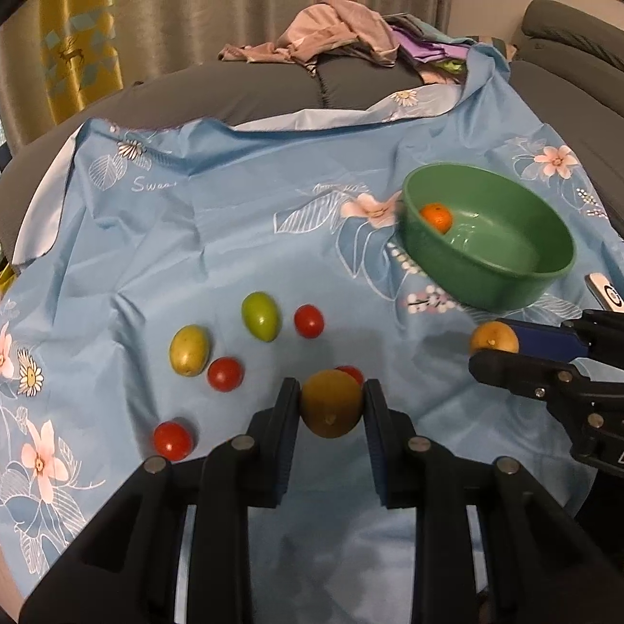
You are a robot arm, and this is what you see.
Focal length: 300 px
Input: Is the yellow-green fruit located at (189, 349) the wrong answer to 'which is more to the left in this image, the yellow-green fruit located at (189, 349) or the brownish-yellow round fruit located at (330, 403)?'
Output: no
Input: Is pulling the yellow-green fruit located at (189, 349) to the left in the photo a way to move it away from the brownish-yellow round fruit located at (330, 403)?
Output: yes
Input: In a re-render with exponential distance fog, which would show stronger contrast, the brownish-yellow round fruit located at (330, 403) or the green fruit located at (260, 316)?
Output: the brownish-yellow round fruit
